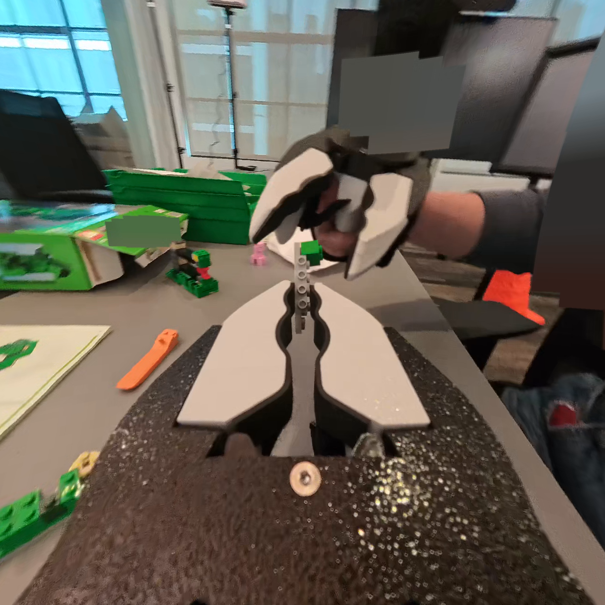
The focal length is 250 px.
Looking through the camera, point (x=144, y=187) is about 50.2cm away.
Point (x=117, y=149) lies at a distance from point (x=522, y=151) of about 441.4cm.
Relative to the camera, point (x=3, y=308) sits at a depth of 29.9cm.
